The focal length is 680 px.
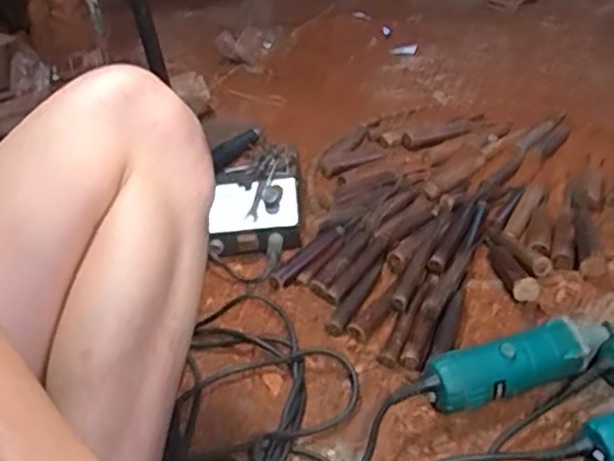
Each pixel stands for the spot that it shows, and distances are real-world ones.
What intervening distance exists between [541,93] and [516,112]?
100mm

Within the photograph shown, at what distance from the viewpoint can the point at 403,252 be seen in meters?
0.775

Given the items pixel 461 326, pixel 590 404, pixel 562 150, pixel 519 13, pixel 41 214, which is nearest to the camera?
pixel 41 214

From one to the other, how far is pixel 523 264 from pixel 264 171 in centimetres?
34.0

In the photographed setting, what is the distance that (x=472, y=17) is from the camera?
1.653 meters

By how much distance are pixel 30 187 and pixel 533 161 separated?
724 mm

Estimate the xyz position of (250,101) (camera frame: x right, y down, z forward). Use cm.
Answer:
(-10.7, -24.6, 130.5)

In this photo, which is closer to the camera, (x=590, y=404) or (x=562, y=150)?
(x=590, y=404)

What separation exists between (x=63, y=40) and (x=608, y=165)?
1.044 m

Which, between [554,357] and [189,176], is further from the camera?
[554,357]

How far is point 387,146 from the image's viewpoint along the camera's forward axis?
103.4 cm

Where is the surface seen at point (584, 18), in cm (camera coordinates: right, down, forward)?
(72.0, -55.2, 173.9)

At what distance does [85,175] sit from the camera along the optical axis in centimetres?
46.8

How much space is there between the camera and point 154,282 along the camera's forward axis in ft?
1.487

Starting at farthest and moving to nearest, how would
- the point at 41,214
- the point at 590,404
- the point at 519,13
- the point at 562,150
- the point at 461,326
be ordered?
1. the point at 519,13
2. the point at 562,150
3. the point at 461,326
4. the point at 590,404
5. the point at 41,214

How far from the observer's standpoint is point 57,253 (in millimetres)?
452

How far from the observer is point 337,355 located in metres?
0.675

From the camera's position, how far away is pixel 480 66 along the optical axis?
135.2 centimetres

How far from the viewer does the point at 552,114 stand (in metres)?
1.073

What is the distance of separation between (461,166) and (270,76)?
0.583 m

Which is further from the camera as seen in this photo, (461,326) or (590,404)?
(461,326)

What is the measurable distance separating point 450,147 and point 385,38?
1.693 feet

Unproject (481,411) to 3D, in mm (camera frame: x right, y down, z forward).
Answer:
(159, 164, 612)
